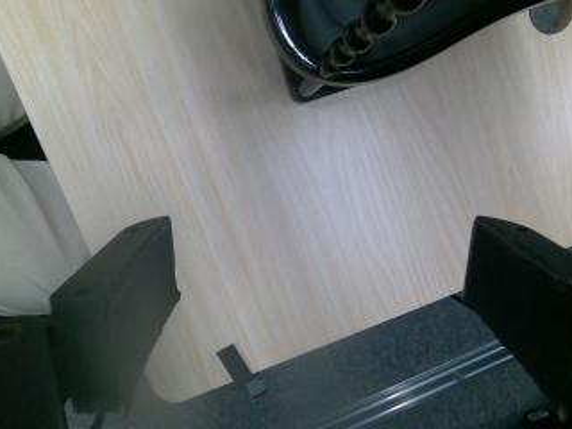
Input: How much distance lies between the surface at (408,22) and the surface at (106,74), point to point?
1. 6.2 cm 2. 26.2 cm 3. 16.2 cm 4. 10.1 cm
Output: 2. 26.2 cm
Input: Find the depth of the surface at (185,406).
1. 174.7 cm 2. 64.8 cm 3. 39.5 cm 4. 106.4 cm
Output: 4. 106.4 cm
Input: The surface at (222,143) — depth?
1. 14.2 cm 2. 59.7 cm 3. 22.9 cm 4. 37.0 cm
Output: 4. 37.0 cm
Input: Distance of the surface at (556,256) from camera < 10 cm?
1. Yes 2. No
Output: 1. Yes
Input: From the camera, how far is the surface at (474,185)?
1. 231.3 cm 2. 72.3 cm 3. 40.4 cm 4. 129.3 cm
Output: 3. 40.4 cm
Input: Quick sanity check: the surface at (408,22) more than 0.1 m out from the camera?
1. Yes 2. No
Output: 1. Yes
